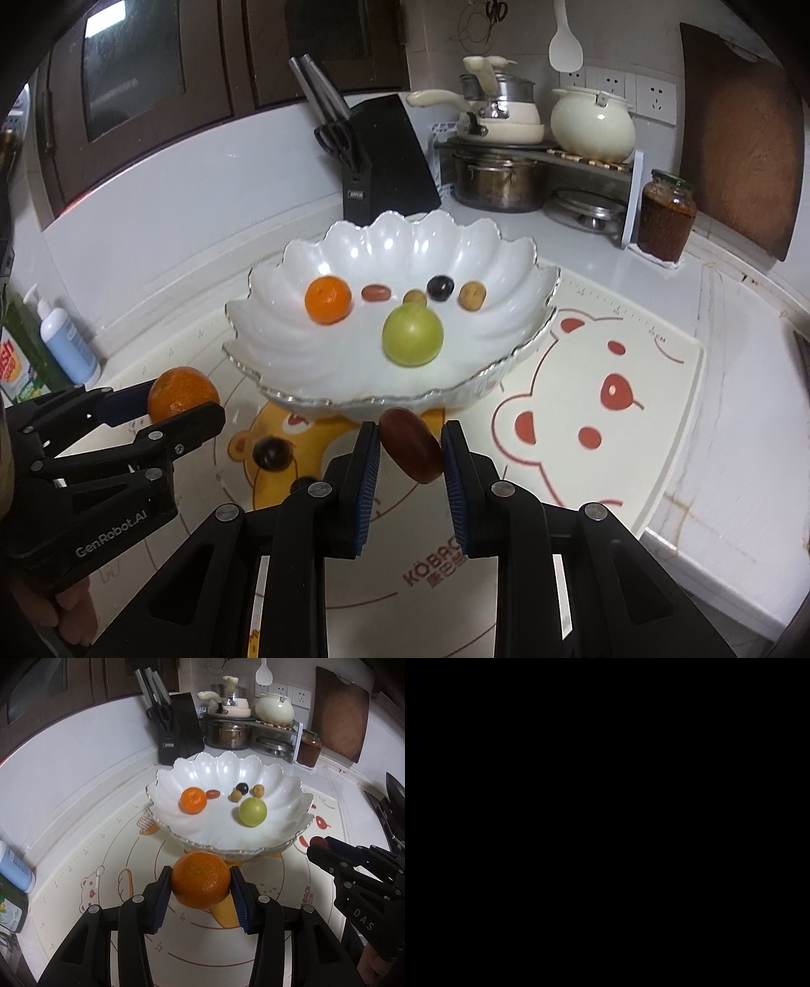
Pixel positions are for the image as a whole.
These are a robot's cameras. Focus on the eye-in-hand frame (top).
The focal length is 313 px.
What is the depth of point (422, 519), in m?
0.170
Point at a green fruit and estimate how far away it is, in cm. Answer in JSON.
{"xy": [411, 334], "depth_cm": 23.1}
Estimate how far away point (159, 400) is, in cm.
12.3
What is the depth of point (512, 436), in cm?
20.5
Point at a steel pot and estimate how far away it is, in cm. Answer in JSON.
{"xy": [498, 182], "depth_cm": 49.2}
